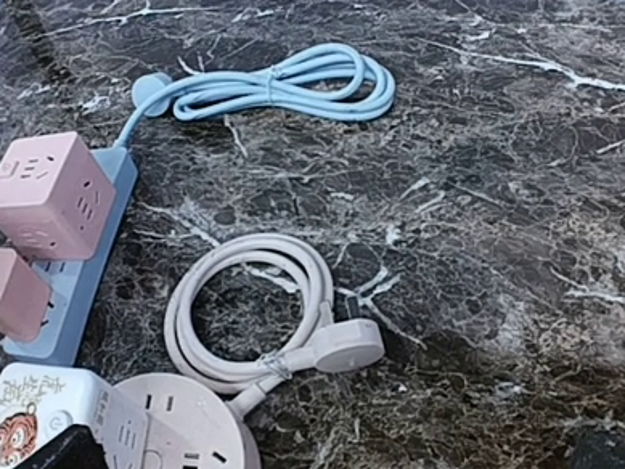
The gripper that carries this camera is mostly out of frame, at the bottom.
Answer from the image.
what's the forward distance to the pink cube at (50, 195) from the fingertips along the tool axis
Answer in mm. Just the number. 195
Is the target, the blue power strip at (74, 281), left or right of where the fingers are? left
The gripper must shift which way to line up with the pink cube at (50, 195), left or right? left
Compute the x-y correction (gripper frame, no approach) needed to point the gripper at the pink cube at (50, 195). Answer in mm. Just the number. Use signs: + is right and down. [-166, 41]
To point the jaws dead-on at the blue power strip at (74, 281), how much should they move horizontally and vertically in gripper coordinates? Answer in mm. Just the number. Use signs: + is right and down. [-167, 104]
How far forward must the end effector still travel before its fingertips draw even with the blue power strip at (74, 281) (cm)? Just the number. 19.9
